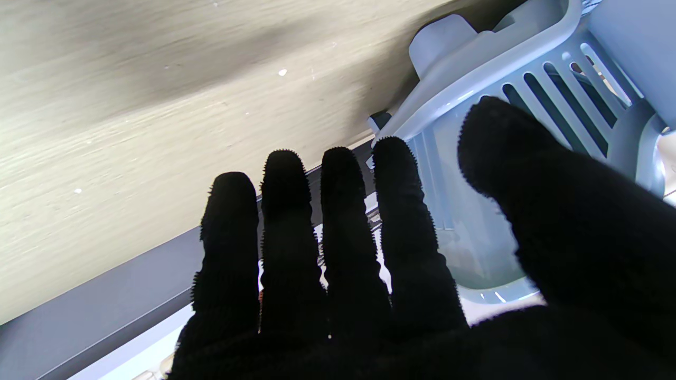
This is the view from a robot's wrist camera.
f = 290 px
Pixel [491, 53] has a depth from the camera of 207 millimeters.
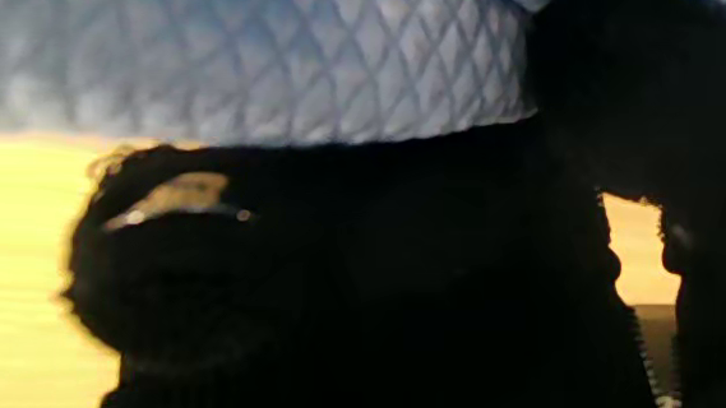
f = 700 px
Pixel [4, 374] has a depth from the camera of 237 millimeters.
